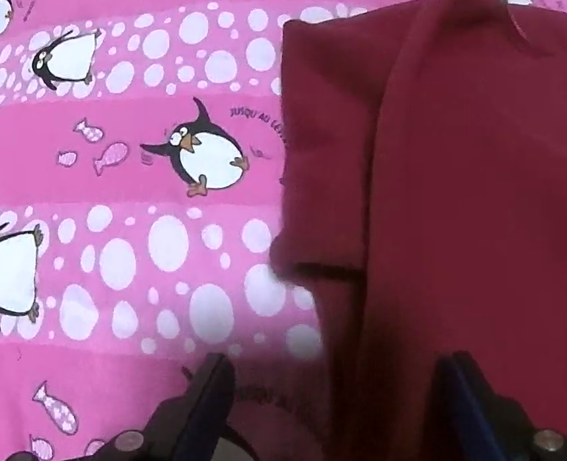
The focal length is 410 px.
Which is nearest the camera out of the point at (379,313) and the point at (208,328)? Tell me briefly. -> Should be the point at (379,313).
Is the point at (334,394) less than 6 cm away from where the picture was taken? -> no
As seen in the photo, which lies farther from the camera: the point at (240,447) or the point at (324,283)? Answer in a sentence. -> The point at (324,283) is farther.
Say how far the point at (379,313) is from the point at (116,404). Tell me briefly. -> Close to 10.5 cm.
